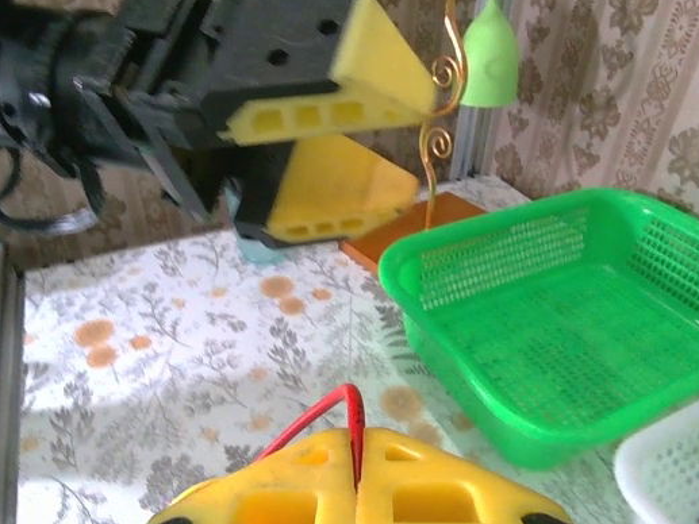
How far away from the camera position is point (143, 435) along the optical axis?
45.6 centimetres

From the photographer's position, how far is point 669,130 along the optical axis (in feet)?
1.997

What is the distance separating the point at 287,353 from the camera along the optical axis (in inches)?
21.26

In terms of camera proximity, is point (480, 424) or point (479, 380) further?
point (480, 424)

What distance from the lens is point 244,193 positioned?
22.0cm

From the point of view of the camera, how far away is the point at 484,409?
16.83 inches

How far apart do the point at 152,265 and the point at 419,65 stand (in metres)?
0.568

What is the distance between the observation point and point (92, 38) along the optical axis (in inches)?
6.95

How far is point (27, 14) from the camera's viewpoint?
18.4cm

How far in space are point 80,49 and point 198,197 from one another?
0.205ft

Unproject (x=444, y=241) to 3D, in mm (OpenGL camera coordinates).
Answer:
(99, 22, -552)

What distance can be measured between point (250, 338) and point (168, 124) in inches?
16.88

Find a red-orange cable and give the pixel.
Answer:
(352, 415)

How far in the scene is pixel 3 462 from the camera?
1.414 feet

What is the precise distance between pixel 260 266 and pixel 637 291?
45.8 centimetres

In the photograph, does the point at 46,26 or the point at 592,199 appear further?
the point at 592,199

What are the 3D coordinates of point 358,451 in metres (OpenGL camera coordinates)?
(0.001, -0.029, -0.081)

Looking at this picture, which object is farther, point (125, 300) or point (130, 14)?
point (125, 300)
